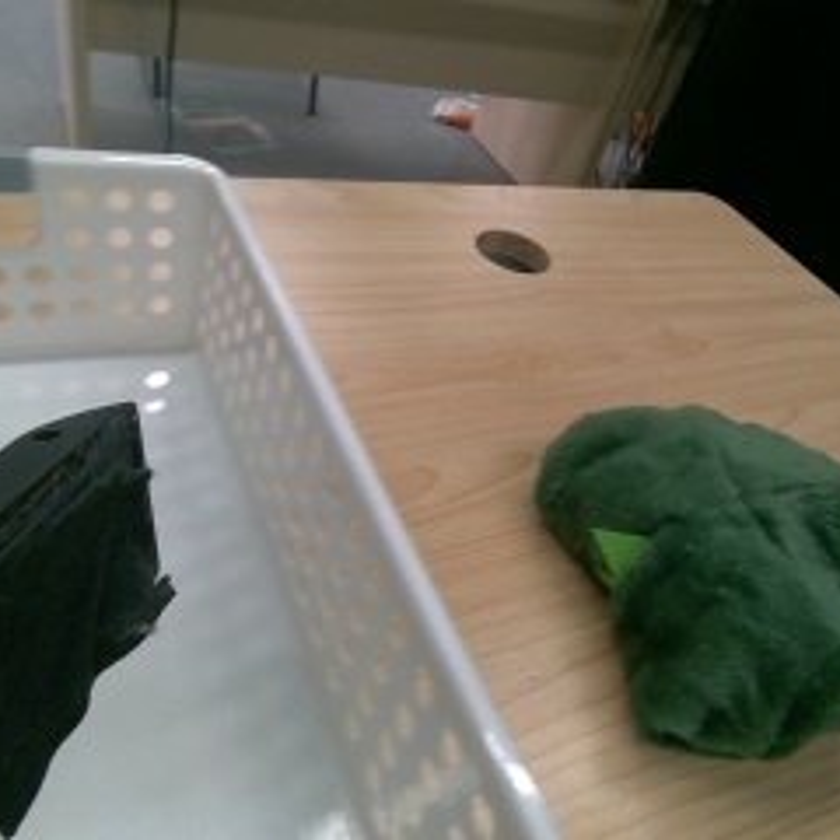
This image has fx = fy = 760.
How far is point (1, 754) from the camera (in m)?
0.064
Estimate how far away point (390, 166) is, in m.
2.133
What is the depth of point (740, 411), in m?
0.416
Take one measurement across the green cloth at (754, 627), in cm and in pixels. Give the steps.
Real span ≈ 12.8 cm
Opposite edges: (692, 407), (790, 754)
Apparent span = √((790 - 692)² + (754 - 407)²) = 361 px
